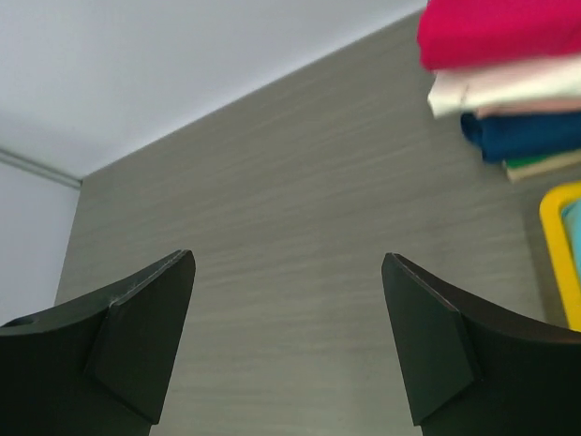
Operator: Is point (198, 237) more in the foreground than point (30, 112)? (yes/no)
Robot: yes
Operator: how much further is point (147, 46) than the crimson-pink shirt at pixel (507, 24) from the cam
Reply in plain English.
Robot: 30.9 cm.
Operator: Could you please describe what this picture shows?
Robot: A gripper's two dark jaws are held over a grey wood-grain surface, with a stack of folded colourful fabric at the upper right, part of a yellow-rimmed container at the right edge, and a pale surface at the upper left.
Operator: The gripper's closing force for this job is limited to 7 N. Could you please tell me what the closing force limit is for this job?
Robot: The closing force limit is 7 N.
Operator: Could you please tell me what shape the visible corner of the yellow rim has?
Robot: Rounded
Operator: What depth would a depth sensor at the camera report for point (574, 269)? Reply in plain English.
Robot: Estimated at 25.2 cm.
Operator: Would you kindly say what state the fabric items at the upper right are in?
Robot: They are folded and stacked in a pile.
